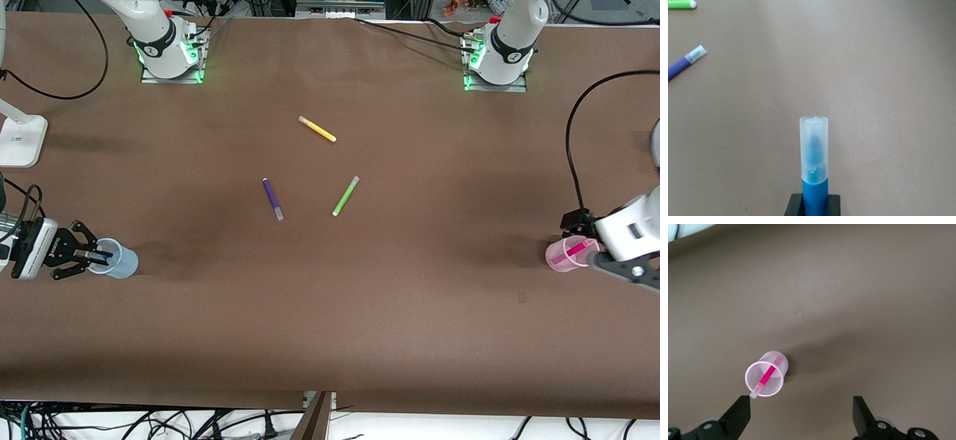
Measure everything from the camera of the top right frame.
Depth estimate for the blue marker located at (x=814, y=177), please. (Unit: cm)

Roughly 13.8 cm.

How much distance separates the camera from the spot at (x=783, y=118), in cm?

The camera is 37.6 cm from the spot at (x=783, y=118).

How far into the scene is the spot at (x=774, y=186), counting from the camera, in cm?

32.8 cm from the camera.

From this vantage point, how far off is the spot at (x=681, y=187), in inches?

14.2 in.

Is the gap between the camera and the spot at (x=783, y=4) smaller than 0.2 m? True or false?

False

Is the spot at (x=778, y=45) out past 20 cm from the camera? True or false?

True

